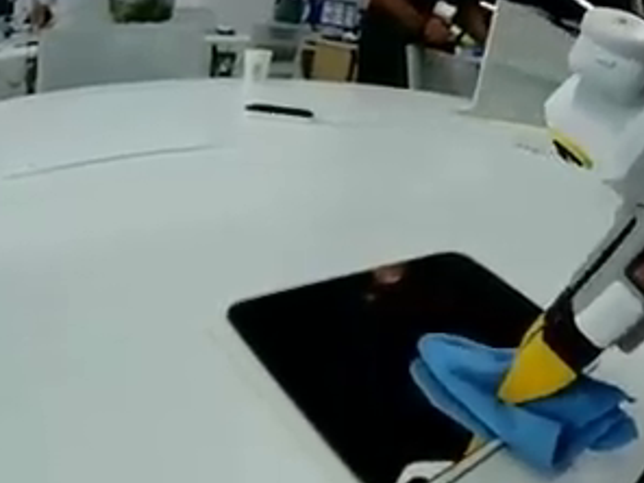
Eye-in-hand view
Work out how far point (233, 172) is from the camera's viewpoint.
The estimated depth of point (233, 172) from the camera is 600 millimetres.
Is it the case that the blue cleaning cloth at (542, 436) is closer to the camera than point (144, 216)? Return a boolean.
true
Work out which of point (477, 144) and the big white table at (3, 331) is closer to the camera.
Of point (477, 144) and the big white table at (3, 331), nearest the camera position is the big white table at (3, 331).
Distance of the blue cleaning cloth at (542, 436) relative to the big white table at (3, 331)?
The distance of the big white table at (3, 331) from the blue cleaning cloth at (542, 436) is about 342 millimetres.
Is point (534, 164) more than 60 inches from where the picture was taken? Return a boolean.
false
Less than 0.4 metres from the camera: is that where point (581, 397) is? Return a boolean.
true
